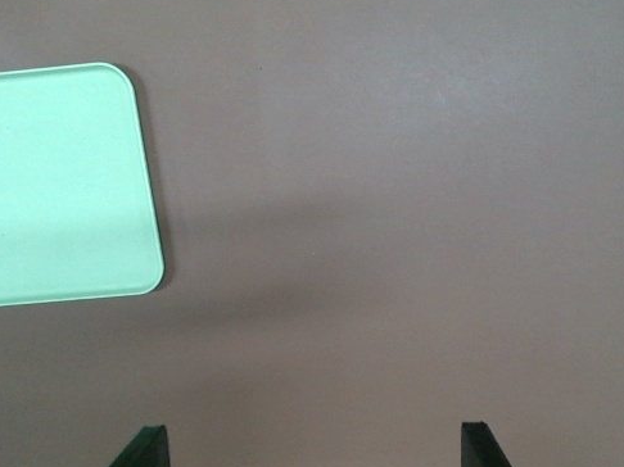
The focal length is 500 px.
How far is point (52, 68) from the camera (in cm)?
54.6
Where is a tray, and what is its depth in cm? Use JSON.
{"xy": [44, 205], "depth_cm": 57.9}
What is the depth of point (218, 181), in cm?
57.4
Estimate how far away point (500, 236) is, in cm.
58.1
